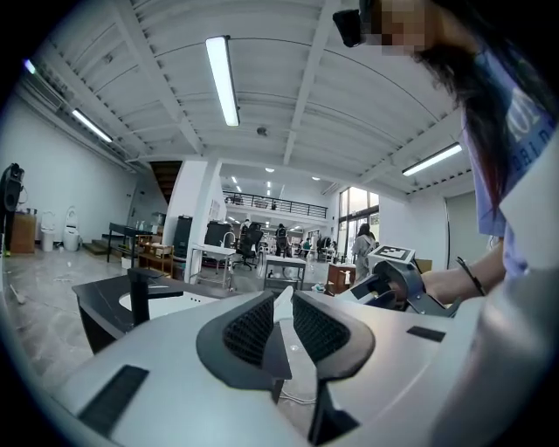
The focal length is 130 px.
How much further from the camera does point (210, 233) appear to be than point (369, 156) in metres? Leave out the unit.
0.56
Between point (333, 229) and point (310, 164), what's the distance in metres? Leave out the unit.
3.47
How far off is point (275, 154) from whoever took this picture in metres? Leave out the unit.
2.71
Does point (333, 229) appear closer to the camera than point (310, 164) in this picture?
no
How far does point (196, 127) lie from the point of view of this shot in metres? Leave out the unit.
1.93
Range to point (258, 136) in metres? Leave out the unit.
2.22
